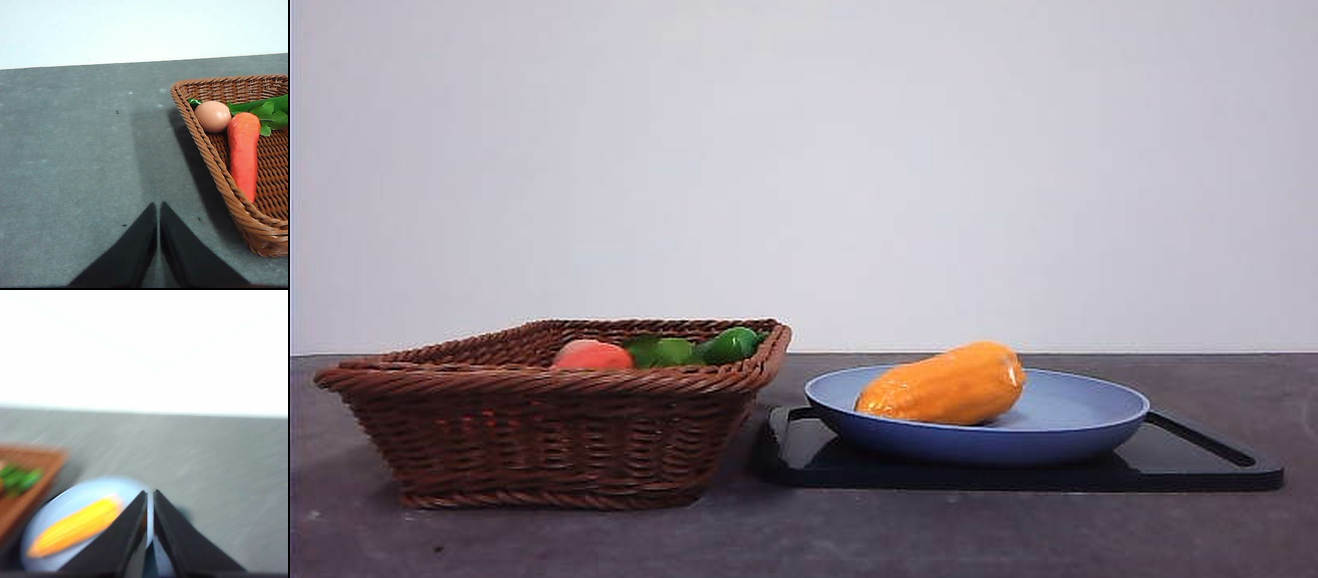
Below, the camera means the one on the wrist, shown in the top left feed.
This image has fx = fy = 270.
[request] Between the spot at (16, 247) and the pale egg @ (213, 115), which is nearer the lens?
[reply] The spot at (16, 247).
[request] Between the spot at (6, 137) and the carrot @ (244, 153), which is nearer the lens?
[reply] The carrot @ (244, 153).
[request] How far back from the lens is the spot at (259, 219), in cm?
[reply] 18.3 cm.
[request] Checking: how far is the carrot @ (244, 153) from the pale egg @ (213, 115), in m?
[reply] 0.085 m.
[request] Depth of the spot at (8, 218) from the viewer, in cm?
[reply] 28.1 cm.
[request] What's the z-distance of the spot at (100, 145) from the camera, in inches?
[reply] 15.3 in.
